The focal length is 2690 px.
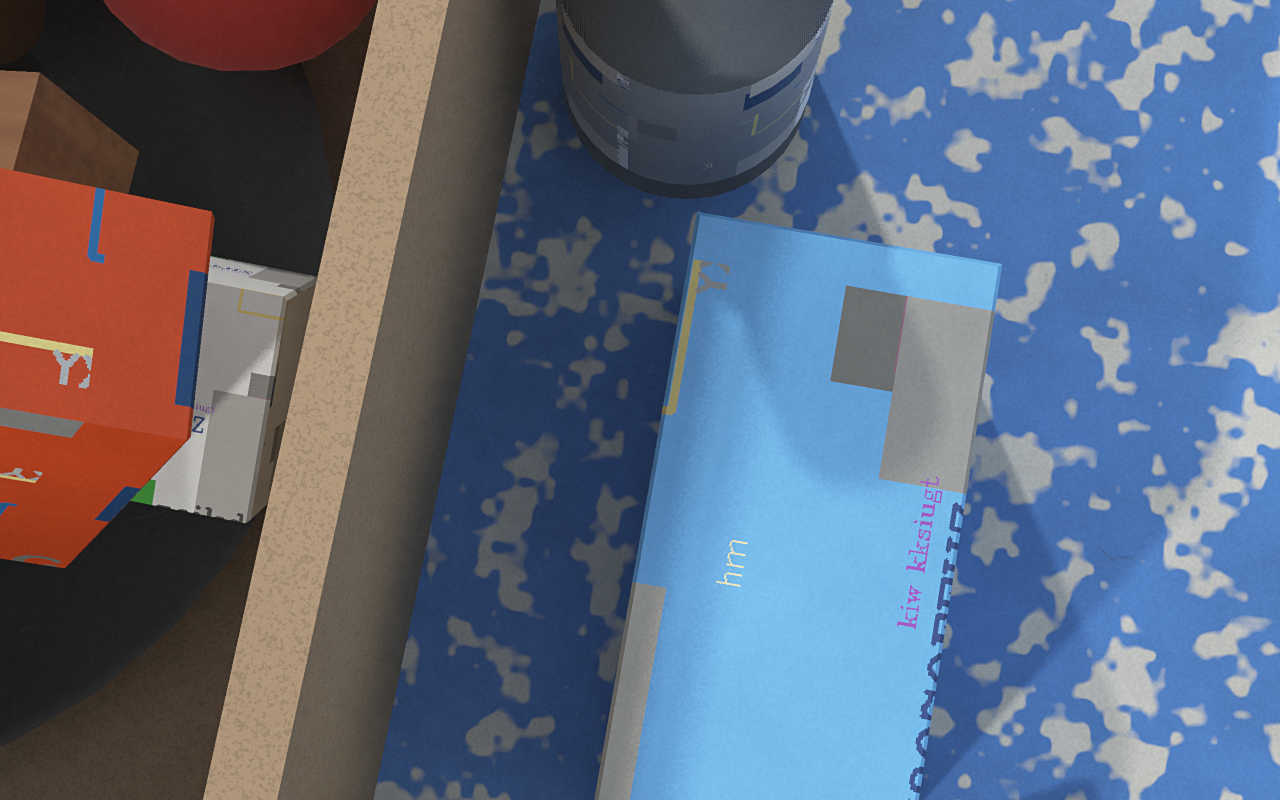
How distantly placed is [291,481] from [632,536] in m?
0.18

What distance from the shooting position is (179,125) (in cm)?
61.4

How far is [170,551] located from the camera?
23.22 inches

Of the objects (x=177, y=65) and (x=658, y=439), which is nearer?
(x=658, y=439)

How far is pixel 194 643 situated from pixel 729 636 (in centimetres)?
14.1

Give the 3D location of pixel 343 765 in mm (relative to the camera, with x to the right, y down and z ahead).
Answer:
(-58, 72, 527)

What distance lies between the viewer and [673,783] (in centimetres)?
52.6

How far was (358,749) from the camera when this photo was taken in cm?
55.0

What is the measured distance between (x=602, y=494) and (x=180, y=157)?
12.3 centimetres

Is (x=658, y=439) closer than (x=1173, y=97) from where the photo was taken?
Yes

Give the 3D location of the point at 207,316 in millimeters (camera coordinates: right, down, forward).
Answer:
(-87, -17, 545)

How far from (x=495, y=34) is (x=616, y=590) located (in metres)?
0.14

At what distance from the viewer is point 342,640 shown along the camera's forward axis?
48.5 centimetres

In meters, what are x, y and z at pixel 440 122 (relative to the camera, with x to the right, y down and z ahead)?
(-0.036, -0.049, 0.480)

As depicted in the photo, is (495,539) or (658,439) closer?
(658,439)

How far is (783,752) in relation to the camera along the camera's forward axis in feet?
1.73

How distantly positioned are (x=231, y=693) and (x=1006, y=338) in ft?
0.80

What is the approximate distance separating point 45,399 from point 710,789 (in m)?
0.16

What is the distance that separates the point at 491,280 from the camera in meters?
0.62

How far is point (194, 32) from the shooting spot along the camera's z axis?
552mm

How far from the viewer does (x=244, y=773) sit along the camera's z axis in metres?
0.44
